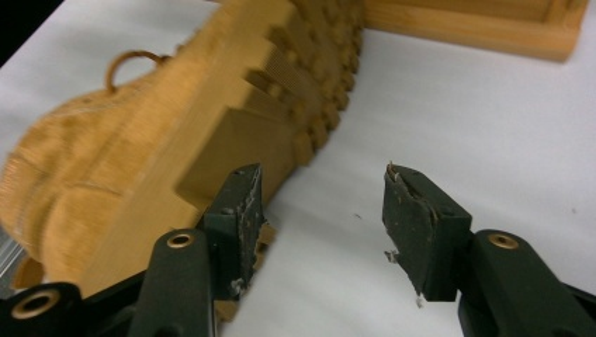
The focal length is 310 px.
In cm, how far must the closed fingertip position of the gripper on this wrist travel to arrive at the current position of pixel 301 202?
9.7

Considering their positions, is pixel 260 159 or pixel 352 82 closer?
pixel 260 159

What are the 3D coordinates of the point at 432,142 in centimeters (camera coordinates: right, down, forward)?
(8.8, -1.7, 20.0)

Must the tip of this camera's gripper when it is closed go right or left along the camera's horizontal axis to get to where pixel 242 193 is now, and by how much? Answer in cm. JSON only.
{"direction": "left", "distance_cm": 2.4}

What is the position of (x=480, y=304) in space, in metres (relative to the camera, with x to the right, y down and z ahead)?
(0.038, 0.029, 0.064)

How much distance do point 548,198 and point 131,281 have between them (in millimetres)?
205

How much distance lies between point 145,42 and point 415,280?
36.5cm

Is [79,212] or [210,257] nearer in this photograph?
[210,257]

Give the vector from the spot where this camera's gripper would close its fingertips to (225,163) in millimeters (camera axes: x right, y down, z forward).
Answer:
(-42, -9, 30)

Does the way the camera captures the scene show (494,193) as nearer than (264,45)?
No

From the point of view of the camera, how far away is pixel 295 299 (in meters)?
0.184

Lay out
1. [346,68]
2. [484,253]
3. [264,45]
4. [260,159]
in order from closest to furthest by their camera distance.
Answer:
1. [484,253]
2. [264,45]
3. [260,159]
4. [346,68]

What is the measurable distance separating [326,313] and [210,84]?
0.460 ft

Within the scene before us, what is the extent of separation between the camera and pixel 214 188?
0.467 ft

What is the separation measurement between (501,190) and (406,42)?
13.0 centimetres

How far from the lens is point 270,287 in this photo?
19.1 cm

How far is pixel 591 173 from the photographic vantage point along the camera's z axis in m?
0.169

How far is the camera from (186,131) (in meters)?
0.131

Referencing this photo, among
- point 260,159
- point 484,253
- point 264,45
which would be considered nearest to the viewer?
point 484,253

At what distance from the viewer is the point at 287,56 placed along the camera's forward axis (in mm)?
138

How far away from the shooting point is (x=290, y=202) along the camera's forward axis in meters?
0.209

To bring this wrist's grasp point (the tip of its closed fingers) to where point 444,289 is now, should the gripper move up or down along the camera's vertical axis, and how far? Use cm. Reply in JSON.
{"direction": "down", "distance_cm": 2.3}

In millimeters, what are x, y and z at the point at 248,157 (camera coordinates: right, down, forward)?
(-25, -5, 153)

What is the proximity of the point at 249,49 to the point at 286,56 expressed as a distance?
0.058 ft

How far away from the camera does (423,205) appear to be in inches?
2.98

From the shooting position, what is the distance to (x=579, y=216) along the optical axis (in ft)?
0.533

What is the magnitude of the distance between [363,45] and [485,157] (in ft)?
0.417
